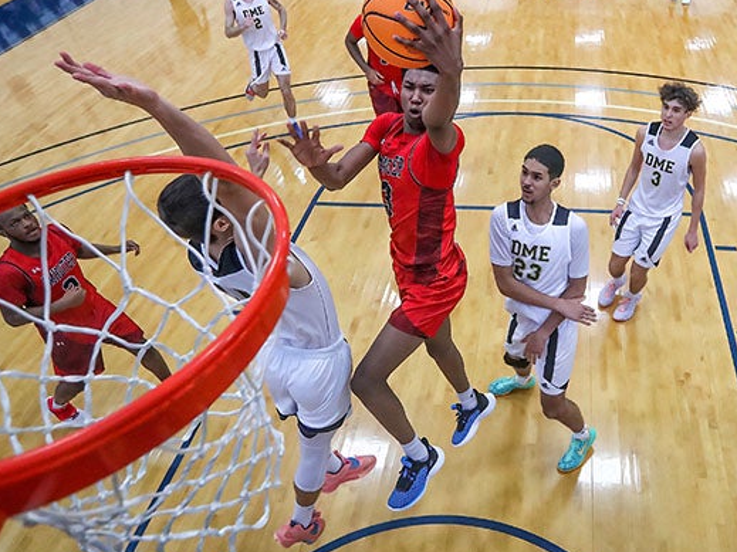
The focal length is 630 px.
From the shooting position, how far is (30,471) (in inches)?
43.3

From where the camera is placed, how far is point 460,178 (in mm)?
5348

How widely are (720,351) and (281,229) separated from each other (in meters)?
3.05

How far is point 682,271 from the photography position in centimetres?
426

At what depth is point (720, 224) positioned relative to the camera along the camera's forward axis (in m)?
4.60

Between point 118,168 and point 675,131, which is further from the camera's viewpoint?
point 675,131

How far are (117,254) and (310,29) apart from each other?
18.1 ft

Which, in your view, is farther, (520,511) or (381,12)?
(520,511)

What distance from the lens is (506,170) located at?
538 centimetres

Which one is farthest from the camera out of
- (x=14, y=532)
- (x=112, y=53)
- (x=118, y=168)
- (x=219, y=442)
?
(x=112, y=53)

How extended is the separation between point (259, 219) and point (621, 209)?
2564 mm

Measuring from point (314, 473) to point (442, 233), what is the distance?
3.67 feet

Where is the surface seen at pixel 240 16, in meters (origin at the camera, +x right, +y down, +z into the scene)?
(-1.22, -2.48, 6.06)

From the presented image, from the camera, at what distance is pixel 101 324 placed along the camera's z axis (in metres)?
3.35

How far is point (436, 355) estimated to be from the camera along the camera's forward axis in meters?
3.00

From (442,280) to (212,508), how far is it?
4.34 ft

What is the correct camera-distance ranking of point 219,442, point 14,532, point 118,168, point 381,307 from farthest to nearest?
point 381,307, point 14,532, point 118,168, point 219,442

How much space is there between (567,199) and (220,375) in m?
4.19

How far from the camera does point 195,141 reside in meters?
2.05

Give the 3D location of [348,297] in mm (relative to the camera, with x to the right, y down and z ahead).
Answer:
(-134, 144, 4324)

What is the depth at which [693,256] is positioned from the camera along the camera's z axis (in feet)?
14.3

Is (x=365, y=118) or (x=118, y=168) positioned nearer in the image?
(x=118, y=168)

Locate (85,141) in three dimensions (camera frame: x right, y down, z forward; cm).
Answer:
(-292, -140, 662)
